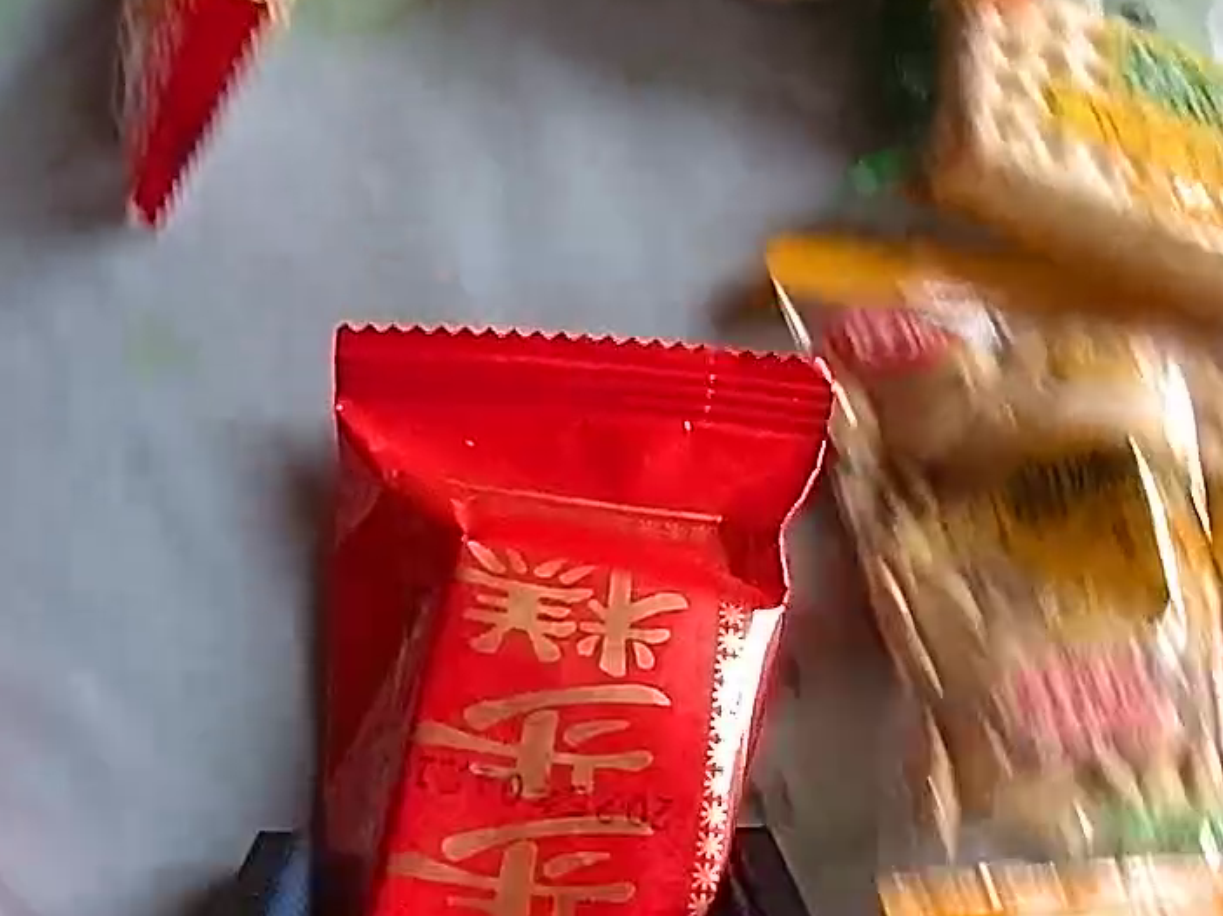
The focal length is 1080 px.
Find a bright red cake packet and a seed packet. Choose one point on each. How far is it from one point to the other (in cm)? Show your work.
Bright red cake packet: at (560, 535), depth ≈ 12.2 cm
Seed packet: at (1082, 519), depth ≈ 11.5 cm
Offset across the image ≈ 6.3 cm
Depth offset = 12.2 - 11.5 = 0.7 cm
Distance = sqrt(offset across the image^2 + depth offset^2) = sqrt(6.3^2 + 0.7^2) = 6.3 cm
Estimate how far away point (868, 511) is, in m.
0.12
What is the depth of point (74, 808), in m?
0.13
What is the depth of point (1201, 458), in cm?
11.9
